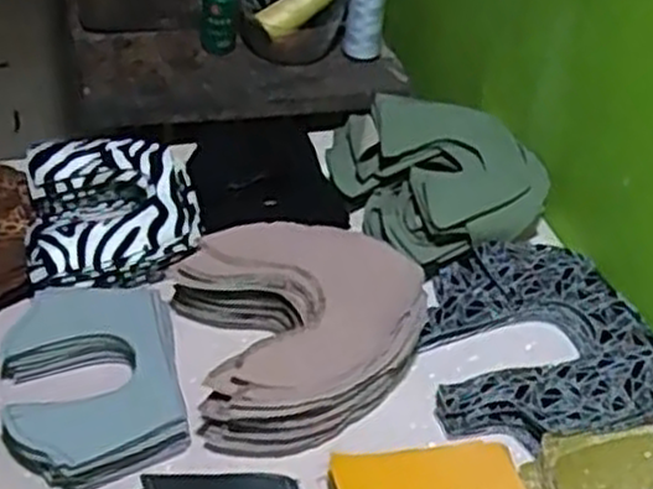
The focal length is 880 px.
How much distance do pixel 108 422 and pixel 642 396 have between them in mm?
387

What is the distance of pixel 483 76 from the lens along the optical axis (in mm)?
938

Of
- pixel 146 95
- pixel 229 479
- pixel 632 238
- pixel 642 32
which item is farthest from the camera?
pixel 146 95

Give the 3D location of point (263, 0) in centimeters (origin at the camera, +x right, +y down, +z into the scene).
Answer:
(-7.4, -28.6, 100.7)

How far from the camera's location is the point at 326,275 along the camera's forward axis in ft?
2.285

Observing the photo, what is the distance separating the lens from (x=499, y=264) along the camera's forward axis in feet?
2.468

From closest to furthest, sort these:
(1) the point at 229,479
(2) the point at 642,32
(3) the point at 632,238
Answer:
(1) the point at 229,479, (2) the point at 642,32, (3) the point at 632,238

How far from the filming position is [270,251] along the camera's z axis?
2.338 ft

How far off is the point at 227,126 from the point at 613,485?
52.0cm

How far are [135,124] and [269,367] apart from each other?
16.35 inches

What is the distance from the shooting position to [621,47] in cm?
69.4

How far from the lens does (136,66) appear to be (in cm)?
99.7

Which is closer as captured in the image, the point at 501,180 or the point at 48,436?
the point at 48,436

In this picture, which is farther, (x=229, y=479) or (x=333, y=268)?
(x=333, y=268)

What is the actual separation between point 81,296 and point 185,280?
8.1 cm

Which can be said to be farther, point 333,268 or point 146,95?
point 146,95

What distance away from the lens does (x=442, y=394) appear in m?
0.675

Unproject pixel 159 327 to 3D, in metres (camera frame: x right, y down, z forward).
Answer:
(-0.125, 0.061, 0.662)

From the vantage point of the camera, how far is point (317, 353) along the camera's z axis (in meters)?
0.641

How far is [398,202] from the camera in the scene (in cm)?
76.3

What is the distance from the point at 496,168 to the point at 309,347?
10.53 inches

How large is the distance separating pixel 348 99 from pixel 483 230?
0.288 m

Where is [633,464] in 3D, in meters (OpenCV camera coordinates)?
(0.216, 0.154, 0.640)
